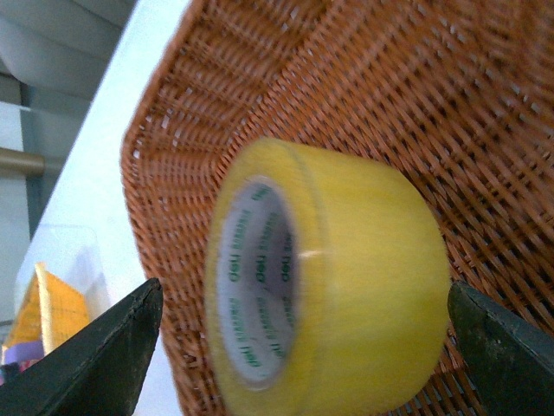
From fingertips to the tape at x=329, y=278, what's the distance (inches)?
0.4 inches
